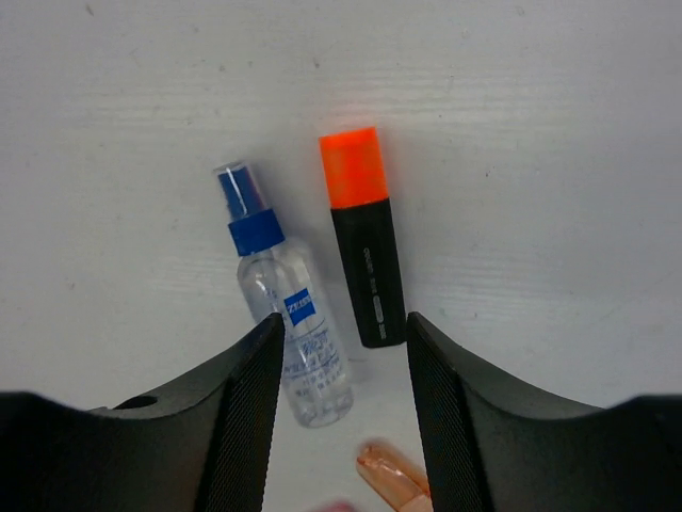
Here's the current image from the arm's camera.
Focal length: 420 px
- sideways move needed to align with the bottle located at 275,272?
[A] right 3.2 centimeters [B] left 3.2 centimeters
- B
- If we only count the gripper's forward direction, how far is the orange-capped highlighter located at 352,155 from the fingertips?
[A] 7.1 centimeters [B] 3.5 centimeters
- A
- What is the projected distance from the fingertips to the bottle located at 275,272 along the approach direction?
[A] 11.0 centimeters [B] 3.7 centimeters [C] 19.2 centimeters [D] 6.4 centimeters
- B
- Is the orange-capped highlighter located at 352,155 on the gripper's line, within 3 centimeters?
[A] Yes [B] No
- A
